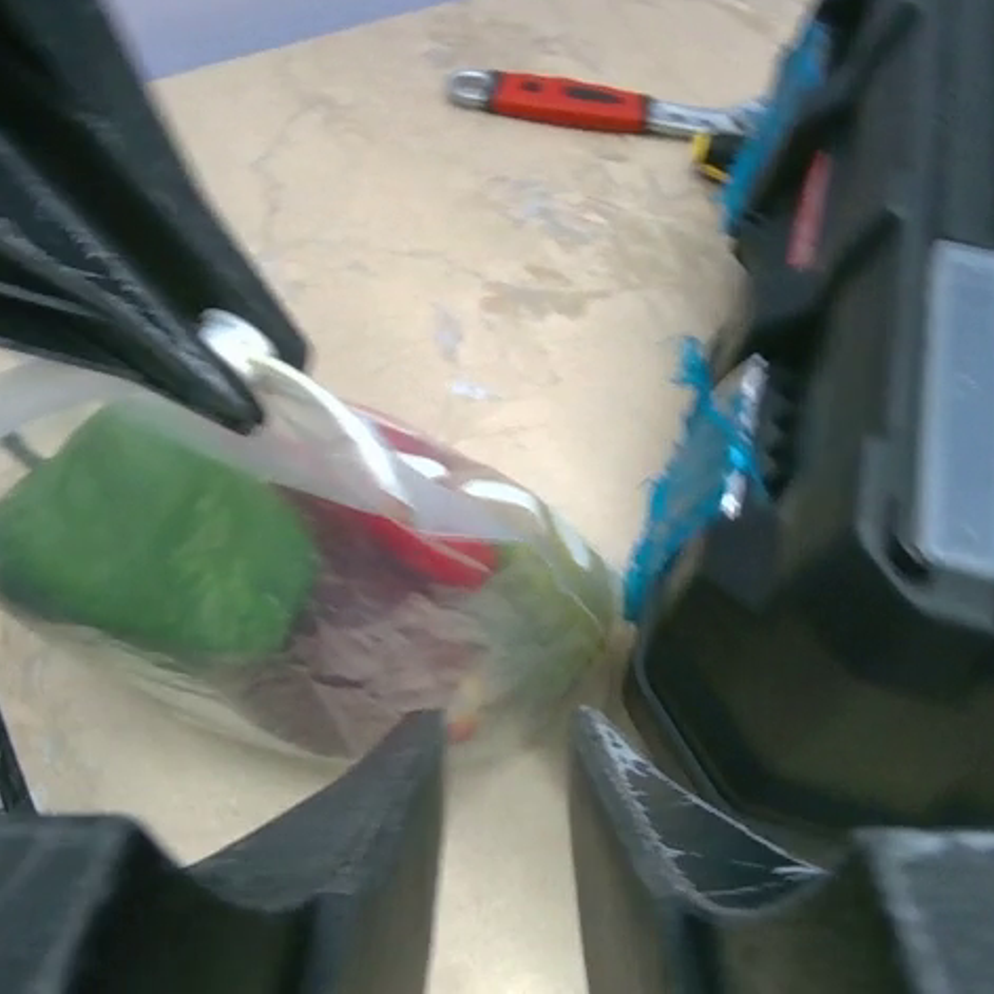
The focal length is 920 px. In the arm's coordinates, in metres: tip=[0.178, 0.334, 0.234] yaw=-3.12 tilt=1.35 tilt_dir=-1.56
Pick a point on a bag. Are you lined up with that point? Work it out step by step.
Bag: pixel (315, 577)
Going straight down, the gripper lands at: (466, 958)
Offset right in the image ~ -0.045 m
Offset up in the image ~ 0.070 m
Image right, in the arm's axes = (cos(yaw), sin(yaw)) = (cos(-3.12), sin(-3.12)) = (-1.000, -0.022)
Image up, in the arm's axes = (-sin(yaw), cos(yaw)) = (0.022, -1.000)
Move = offset right * image right + offset up * image up = -0.045 * (-1.000, -0.022) + 0.070 * (0.022, -1.000) = (0.047, -0.069) m
Goal = tip + move = (0.178, 0.334) + (0.047, -0.069) = (0.225, 0.265) m
Distance to move = sqrt(0.047**2 + (-0.069)**2) = 0.083 m
Lined up (within 0.02 m)? 0.083 >= 0.02, so no
